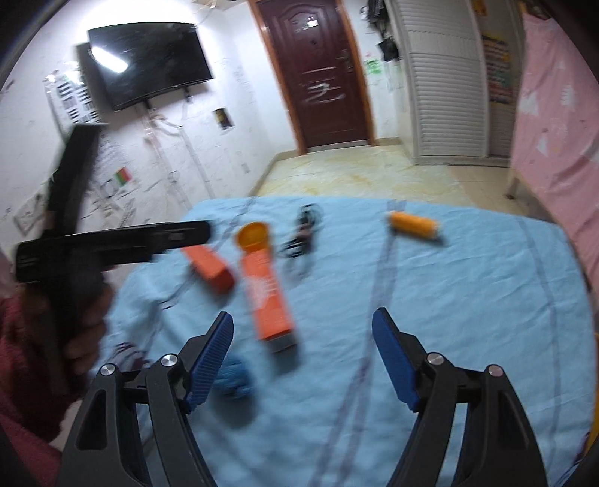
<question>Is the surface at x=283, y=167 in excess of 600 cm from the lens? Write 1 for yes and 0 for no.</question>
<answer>0</answer>
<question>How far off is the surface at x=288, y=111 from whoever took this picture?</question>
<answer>The distance from the camera to the surface at x=288, y=111 comes out to 214.3 cm.</answer>
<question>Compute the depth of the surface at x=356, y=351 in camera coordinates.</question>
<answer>The surface at x=356, y=351 sits 14.8 cm from the camera.</answer>
